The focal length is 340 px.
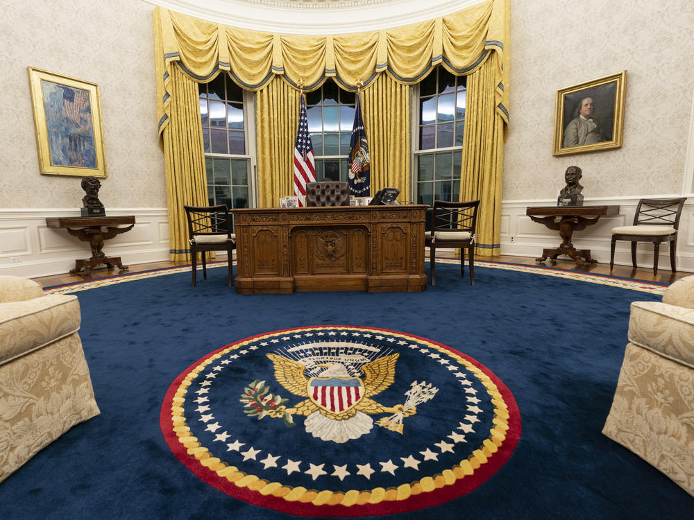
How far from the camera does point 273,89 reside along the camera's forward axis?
566cm

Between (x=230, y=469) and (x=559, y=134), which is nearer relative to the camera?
(x=230, y=469)

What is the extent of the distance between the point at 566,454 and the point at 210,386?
4.69 ft

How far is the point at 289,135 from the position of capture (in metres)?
5.81

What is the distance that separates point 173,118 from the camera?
16.8 feet

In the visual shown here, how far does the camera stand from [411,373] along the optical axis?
1664 mm

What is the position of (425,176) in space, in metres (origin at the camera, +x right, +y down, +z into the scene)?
(1.42, -1.51, 6.11)

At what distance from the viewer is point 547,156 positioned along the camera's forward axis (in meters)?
5.00

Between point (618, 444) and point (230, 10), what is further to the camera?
point (230, 10)

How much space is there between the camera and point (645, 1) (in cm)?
399

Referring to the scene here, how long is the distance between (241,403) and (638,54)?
570 cm

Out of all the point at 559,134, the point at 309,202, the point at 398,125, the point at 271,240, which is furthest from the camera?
the point at 398,125

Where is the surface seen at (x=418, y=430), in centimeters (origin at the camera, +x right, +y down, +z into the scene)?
(26, 62, 125)

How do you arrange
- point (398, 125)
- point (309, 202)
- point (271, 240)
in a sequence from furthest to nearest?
point (398, 125) → point (309, 202) → point (271, 240)

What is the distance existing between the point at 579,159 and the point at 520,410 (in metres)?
4.65

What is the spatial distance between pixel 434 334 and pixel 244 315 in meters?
1.42

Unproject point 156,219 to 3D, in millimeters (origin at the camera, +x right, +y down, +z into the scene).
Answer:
(-2984, -636, 5316)

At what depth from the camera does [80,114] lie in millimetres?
4477

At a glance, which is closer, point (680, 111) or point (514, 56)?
point (680, 111)

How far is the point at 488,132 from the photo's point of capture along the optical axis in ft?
17.3

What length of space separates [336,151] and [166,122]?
275cm

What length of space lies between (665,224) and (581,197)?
901mm

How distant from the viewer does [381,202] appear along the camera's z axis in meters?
3.48
